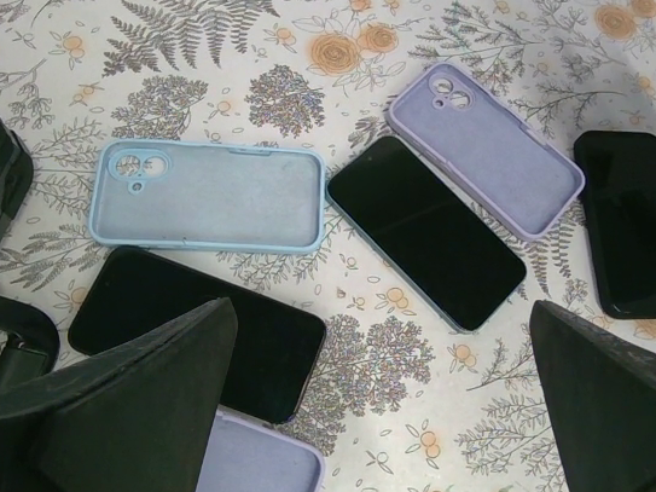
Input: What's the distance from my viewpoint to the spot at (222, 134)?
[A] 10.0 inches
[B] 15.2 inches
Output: [B] 15.2 inches
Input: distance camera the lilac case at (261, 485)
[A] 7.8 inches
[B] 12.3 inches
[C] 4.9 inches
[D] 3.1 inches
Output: [B] 12.3 inches
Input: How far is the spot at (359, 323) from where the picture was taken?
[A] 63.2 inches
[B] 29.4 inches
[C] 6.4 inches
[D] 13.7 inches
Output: [D] 13.7 inches
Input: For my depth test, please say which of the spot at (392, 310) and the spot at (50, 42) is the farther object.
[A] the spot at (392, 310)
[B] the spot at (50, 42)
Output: [B] the spot at (50, 42)
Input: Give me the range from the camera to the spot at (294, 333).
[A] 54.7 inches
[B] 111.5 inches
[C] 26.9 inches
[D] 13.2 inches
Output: [D] 13.2 inches
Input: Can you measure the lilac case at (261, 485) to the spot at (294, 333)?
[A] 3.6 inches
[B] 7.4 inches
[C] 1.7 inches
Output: [A] 3.6 inches
